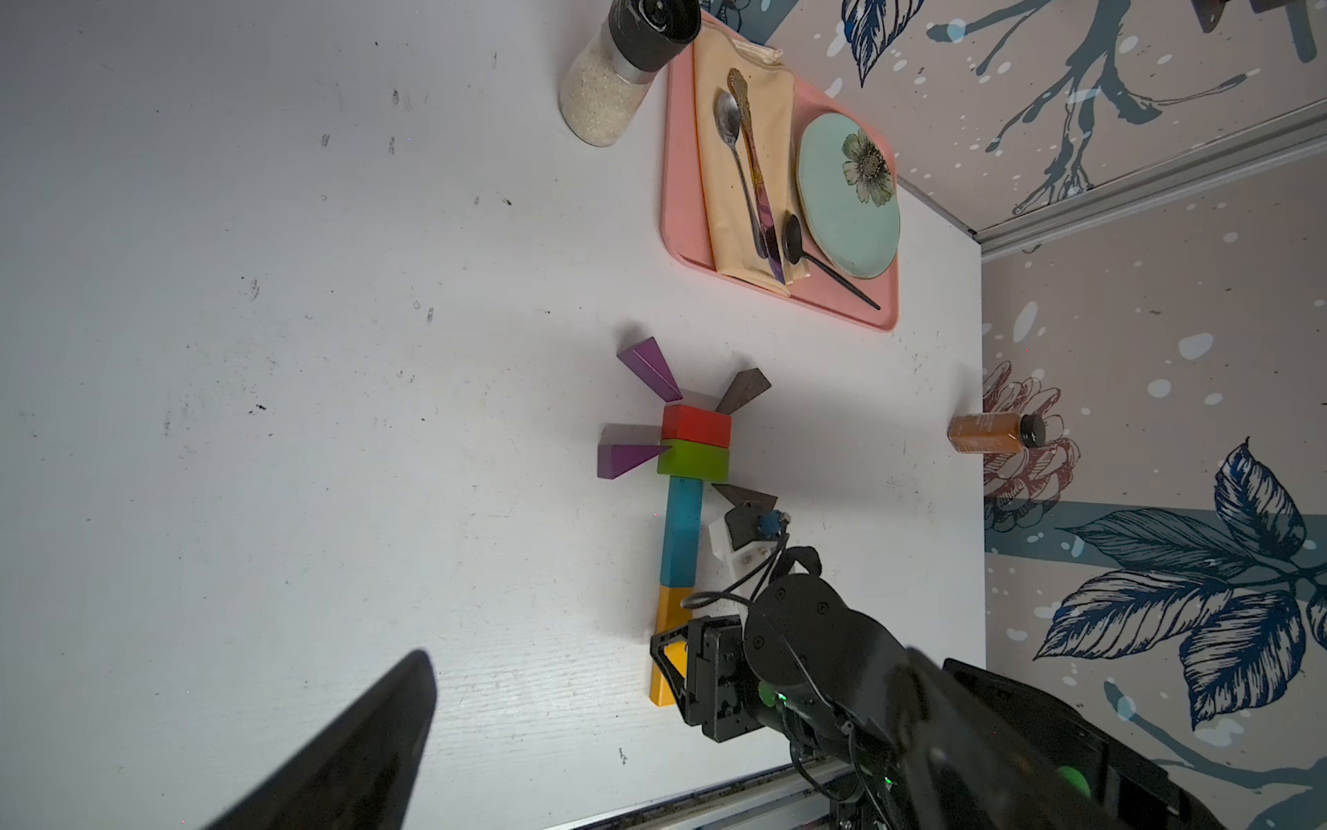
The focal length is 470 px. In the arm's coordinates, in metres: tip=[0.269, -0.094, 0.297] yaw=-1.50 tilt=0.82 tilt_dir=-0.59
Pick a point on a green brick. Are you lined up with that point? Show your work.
Green brick: pixel (693, 459)
Going straight down, the gripper lands at: (438, 534)
Gap right in the image ≈ 0.200 m
Gap up in the image ≈ 0.052 m
Image right, in the arm's axes = (cos(yaw), sin(yaw)) = (cos(-1.50), sin(-1.50)) = (0.071, -0.997)
Image up, in the arm's axes = (-sin(yaw), cos(yaw)) = (0.997, 0.071)
Move = gap right * image right + gap up * image up = 0.200 * (0.071, -0.997) + 0.052 * (0.997, 0.071) = (0.066, -0.196) m
Target = tip + move = (0.269, -0.094) + (0.066, -0.196) = (0.335, -0.290) m
Distance to move = sqrt(0.066^2 + (-0.196)^2) = 0.207 m
Lined up (within 0.02 m)? 0.207 >= 0.02, so no
